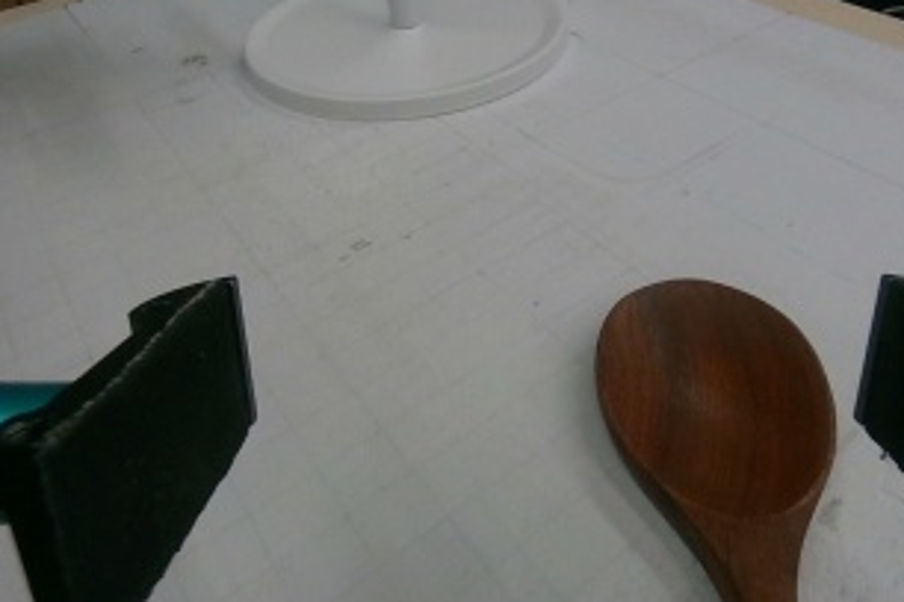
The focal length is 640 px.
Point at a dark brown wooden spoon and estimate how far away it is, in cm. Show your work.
Pixel: (713, 385)
Edge pixels: (641, 291), (805, 532)
Size in pixels = √((805 − 641)² + (532 − 291)²) = 292 px
True size ≈ 8.9 cm
Depth = focal length × true size ÷ size in pixels = 640 × 8.9 ÷ 292 = 19.5 cm
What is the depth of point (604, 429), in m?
0.207
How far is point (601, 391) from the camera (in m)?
0.201
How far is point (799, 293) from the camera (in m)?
0.244
